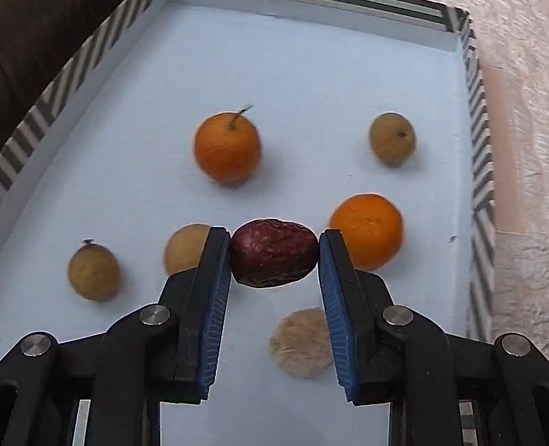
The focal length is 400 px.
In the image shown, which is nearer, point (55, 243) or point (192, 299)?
point (192, 299)

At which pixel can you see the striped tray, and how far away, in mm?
(31, 138), 175 mm

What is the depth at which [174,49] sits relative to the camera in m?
0.239

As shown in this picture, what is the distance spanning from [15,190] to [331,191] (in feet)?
0.530

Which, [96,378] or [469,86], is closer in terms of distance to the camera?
[96,378]

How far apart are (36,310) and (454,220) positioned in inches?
8.06

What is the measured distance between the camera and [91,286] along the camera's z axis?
150 mm

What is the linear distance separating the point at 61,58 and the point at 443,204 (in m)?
0.416

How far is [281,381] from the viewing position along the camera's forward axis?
152mm

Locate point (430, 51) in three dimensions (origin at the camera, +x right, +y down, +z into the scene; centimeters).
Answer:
(10.9, -11.4, 24.0)

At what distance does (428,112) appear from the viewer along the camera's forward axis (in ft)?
0.703

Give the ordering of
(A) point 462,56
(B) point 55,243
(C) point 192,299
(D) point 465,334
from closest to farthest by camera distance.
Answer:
(C) point 192,299
(D) point 465,334
(B) point 55,243
(A) point 462,56

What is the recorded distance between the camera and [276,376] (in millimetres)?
153

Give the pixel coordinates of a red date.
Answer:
[274, 254]

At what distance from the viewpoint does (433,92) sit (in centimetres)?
22.2

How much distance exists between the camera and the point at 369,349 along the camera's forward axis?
79 mm

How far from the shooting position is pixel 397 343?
3.05 inches

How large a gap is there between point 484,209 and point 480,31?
0.194 m

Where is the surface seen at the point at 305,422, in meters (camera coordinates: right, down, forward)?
(0.012, 0.080, 0.144)
